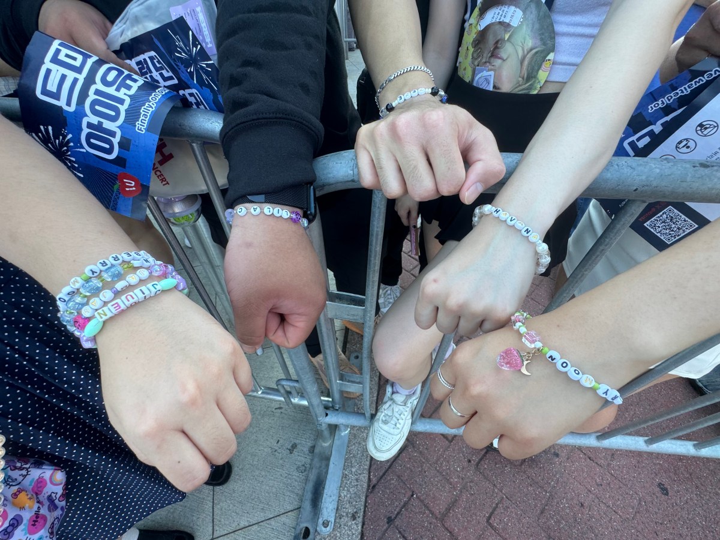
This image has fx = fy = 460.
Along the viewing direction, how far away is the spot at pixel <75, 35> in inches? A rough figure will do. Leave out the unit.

14

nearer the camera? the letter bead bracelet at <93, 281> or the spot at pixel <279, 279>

letter bead bracelet at <93, 281>

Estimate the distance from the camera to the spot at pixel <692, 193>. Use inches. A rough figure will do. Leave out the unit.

11

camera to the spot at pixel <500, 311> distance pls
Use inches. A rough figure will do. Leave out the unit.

12

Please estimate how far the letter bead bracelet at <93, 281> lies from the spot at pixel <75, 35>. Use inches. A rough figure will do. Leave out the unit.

9

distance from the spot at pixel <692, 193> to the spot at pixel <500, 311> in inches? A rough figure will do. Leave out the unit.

6

